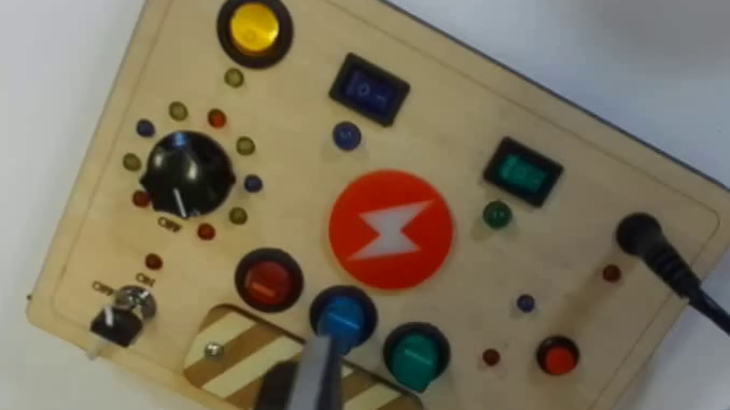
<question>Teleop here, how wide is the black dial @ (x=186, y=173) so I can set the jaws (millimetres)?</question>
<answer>26 mm</answer>
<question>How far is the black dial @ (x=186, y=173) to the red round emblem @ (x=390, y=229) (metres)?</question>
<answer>0.064 m</answer>
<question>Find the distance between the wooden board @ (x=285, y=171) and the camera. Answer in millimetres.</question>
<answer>246 mm</answer>
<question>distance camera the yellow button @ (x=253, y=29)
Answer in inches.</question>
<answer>9.0 in</answer>
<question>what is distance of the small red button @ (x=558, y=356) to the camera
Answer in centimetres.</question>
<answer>25.6 cm</answer>
